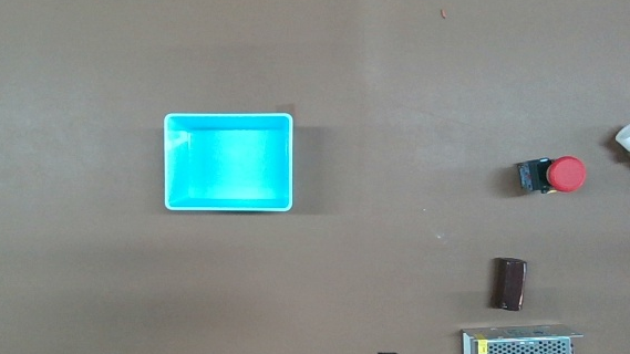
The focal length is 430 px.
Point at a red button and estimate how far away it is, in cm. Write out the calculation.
Location: (567, 170)
Endpoints: (547, 174), (585, 174)
Span in the image = 585 - 547 = 38 px
Real span: about 4.0 cm
Depth = focal length * real span / span in the image = 430 * 4.0 / 38 = 45.3 cm
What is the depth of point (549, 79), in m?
0.53
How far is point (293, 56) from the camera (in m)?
0.54
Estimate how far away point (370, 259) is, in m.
0.55
